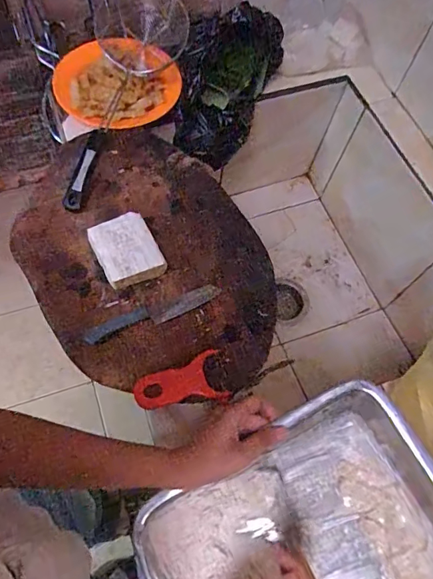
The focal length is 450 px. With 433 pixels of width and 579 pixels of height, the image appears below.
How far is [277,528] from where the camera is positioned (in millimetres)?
493

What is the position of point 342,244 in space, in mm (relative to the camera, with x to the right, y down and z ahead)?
(282, -102, 1022)

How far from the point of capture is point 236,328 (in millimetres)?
582

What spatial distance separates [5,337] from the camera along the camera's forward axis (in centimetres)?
140.9

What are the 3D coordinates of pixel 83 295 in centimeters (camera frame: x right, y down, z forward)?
(-17.7, 0.8, 59.0)

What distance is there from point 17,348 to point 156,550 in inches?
43.73

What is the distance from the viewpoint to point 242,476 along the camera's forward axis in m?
0.499

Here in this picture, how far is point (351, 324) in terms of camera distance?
950 millimetres

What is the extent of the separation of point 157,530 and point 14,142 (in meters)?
1.336

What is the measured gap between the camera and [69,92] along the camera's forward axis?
0.745 m

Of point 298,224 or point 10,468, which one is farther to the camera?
point 298,224

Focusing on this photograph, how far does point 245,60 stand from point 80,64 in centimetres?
28.0

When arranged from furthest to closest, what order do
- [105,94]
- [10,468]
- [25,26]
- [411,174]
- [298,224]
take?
[25,26] > [298,224] > [411,174] > [105,94] > [10,468]

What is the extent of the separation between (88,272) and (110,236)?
0.058 metres

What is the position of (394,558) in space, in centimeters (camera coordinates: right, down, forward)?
(17.8, 26.9, 46.9)

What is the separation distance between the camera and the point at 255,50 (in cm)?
74.7

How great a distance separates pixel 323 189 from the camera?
3.427 ft

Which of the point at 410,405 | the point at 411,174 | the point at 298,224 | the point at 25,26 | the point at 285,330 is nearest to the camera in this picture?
the point at 410,405

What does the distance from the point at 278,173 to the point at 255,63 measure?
32.1 cm

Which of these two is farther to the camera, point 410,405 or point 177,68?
point 177,68

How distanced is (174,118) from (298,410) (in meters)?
0.531

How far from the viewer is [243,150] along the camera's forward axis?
93.1 centimetres

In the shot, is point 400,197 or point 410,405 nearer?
point 410,405
